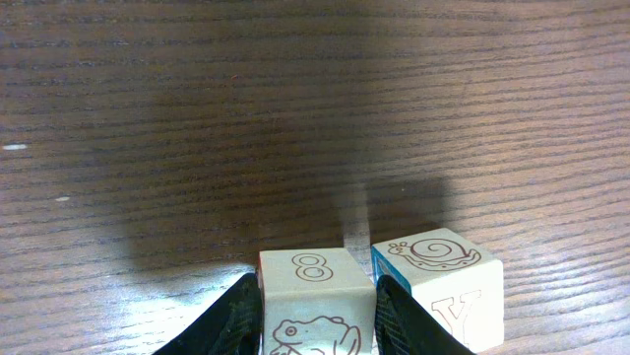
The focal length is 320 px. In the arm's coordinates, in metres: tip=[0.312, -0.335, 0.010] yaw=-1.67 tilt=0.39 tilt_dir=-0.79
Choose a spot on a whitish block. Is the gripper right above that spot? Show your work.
Whitish block: pixel (449, 271)
Going straight down, the gripper lands at: (313, 291)
Error right in the image: about 0.036 m
Error up in the image: about 0.008 m
Image right, in the arm's axes = (cos(yaw), sin(yaw)) = (cos(-1.67), sin(-1.67)) = (-0.099, -0.995)
Image up, in the arm's axes = (-sin(yaw), cos(yaw)) = (0.995, -0.099)
Move = error right * image right + error up * image up = 0.036 * (-0.099, -0.995) + 0.008 * (0.995, -0.099) = (0.004, -0.037) m
Target = tip + move = (0.312, -0.335) + (0.004, -0.037) = (0.316, -0.372) m
Length of the move = sqrt(0.004^2 + (-0.037)^2) = 0.037 m
Lined up (within 0.02 m)? 0.037 >= 0.02, so no
